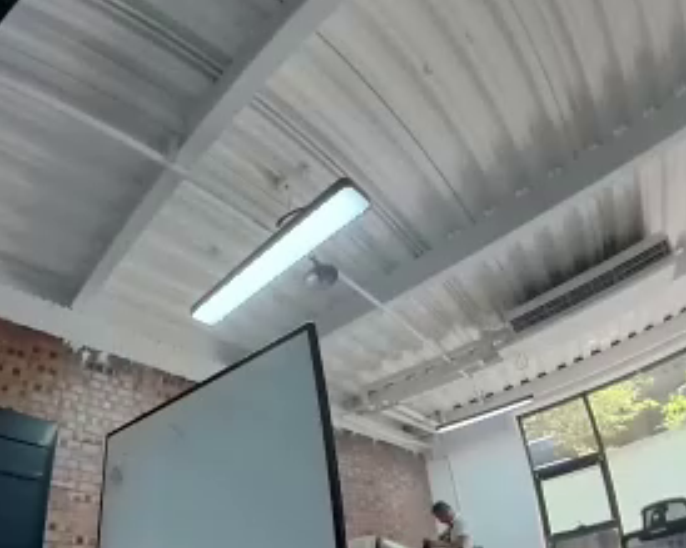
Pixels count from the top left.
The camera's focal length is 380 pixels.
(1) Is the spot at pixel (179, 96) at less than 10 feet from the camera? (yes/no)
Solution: Yes
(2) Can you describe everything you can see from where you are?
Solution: My view is tilted up towards a pale corrugated ceiling with beams, a lit long lamp and a vent. Below it are a large whiteboard with a dark frame, brick walls and a dark-framed window with greenery outside. A person is partly visible near the bottom, and part of a dark chair shows at the lower right.
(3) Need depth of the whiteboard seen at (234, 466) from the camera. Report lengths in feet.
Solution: About 2.7 feet
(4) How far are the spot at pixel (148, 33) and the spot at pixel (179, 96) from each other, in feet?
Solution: About 0.9 feet
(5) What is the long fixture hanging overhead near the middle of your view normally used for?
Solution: It is a light, used to brighten the room.
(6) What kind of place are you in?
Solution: I'm indoors, in a room with brick walls and a corrugated ceiling, something like an office or workshop.
